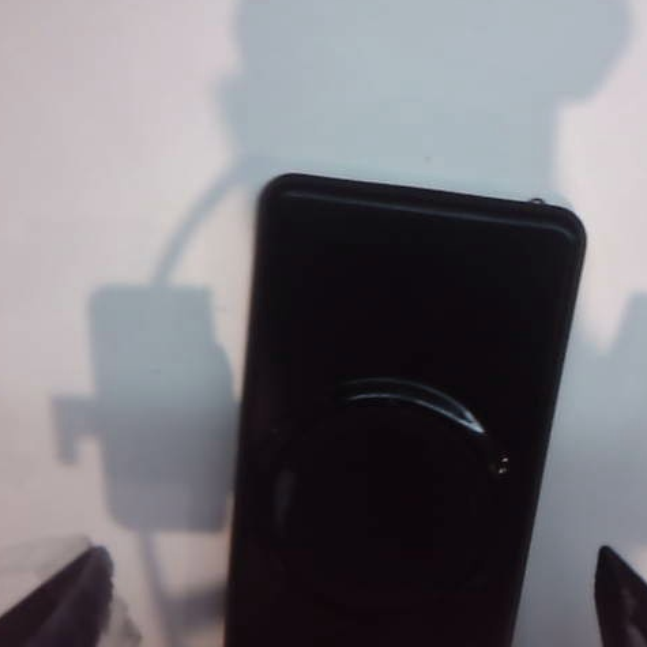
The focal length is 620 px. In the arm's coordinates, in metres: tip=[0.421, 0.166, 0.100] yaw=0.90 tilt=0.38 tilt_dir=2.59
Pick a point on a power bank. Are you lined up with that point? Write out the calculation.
Power bank: pixel (401, 429)
Going straight down, the gripper lands at: (379, 455)
Offset right in the picture ≈ 0.004 m
Offset up in the picture ≈ 0.006 m
Picture right, in the arm's axes = (cos(yaw), sin(yaw)) = (cos(0.90), sin(0.90)) = (0.622, 0.783)
Picture up, in the arm's axes = (-sin(yaw), cos(yaw)) = (-0.783, 0.622)
Move = offset right × picture right + offset up × picture up = 0.004 × (0.622, 0.783) + 0.006 × (-0.783, 0.622) = (-0.002, 0.007) m
Goal = tip + move = (0.421, 0.166) + (-0.002, 0.007) = (0.419, 0.173) m
Distance to move = √((-0.002)² + 0.007²) = 0.007 m
Lined up (within 0.02 m)? 0.007 < 0.02, so yes
